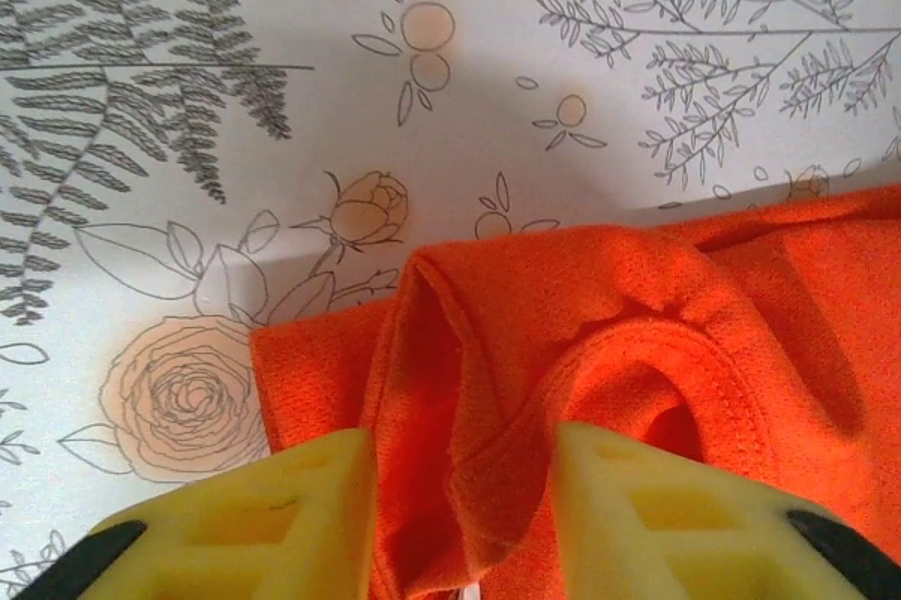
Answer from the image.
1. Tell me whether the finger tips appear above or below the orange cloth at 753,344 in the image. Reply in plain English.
In the image, the finger tips are below the orange cloth at 753,344.
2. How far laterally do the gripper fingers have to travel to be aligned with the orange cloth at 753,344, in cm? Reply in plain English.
Lining my fingers up with the orange cloth at 753,344 takes a sideways move of 6.4 centimetres right.
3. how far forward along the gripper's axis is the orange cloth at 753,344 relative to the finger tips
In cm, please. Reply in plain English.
The approach depth from the fingertips to the orange cloth at 753,344 is about 3.6 centimetres.
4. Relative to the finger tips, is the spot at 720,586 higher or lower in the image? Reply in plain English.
The spot at 720,586 is lower in the image.
